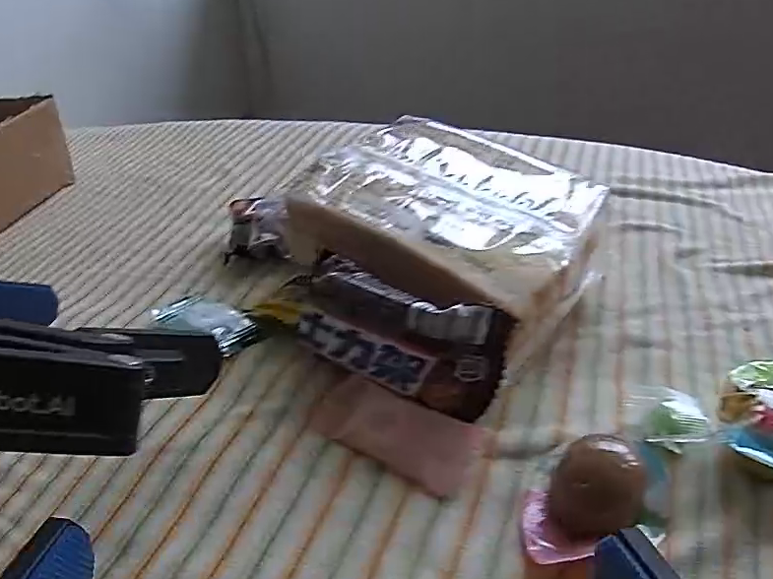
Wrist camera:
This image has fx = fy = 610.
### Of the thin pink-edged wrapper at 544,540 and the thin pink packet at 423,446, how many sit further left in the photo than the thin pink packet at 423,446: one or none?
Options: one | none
none

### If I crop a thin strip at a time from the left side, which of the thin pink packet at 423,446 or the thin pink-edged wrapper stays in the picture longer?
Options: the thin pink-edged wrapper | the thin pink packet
the thin pink-edged wrapper

